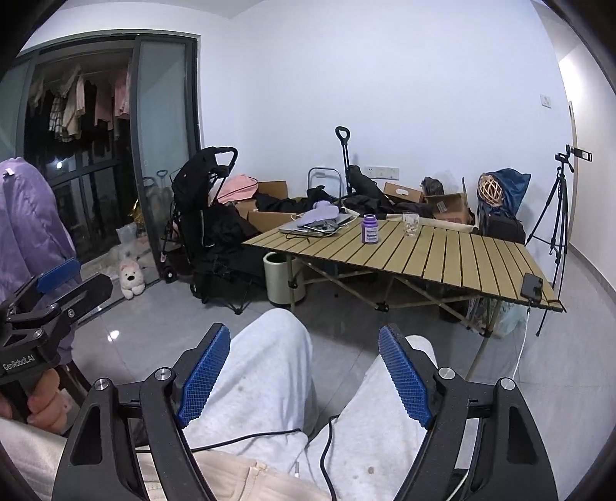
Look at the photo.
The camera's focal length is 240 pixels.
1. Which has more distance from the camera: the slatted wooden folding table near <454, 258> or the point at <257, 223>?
point at <257, 223>
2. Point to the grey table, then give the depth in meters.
no grey table in this image
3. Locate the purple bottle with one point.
<370, 228>
